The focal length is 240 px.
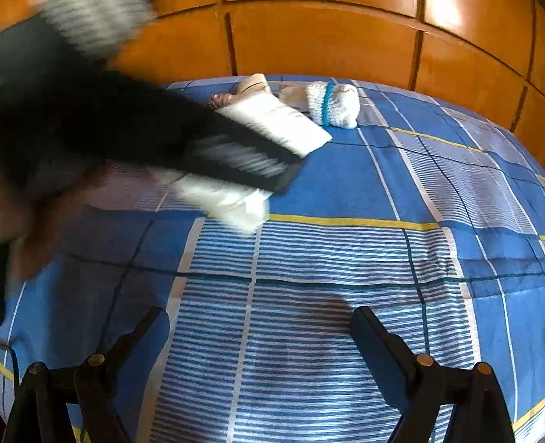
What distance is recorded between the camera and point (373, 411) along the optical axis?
75 mm

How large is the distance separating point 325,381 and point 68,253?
185mm

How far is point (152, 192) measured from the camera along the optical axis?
0.177 m

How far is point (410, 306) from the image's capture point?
10.9 cm

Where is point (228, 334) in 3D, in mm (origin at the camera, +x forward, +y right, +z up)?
(104, -20, -53)

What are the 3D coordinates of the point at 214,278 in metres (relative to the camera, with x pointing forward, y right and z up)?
(0.124, -0.031, -0.030)

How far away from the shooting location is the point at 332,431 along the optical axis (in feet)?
0.233

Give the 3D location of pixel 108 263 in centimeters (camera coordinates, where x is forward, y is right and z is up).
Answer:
(12.9, -10.5, -2.5)

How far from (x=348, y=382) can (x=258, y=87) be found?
29.6 centimetres

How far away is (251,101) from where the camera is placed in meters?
0.146

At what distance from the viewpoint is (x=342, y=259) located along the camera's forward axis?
13.2 cm

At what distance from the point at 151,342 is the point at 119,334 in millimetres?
41

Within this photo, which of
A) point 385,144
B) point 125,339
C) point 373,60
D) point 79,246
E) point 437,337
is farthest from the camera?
point 373,60

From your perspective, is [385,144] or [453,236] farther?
[385,144]

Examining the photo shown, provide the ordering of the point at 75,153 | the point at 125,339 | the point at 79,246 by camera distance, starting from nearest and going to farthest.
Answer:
the point at 75,153 < the point at 125,339 < the point at 79,246

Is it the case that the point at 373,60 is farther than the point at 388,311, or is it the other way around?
the point at 373,60

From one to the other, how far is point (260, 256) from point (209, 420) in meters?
0.090

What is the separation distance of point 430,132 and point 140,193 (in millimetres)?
341

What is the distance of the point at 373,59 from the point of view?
378 mm

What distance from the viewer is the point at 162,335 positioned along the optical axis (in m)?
0.091

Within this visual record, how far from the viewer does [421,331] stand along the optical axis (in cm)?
9.9

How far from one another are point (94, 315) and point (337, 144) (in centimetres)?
24.0
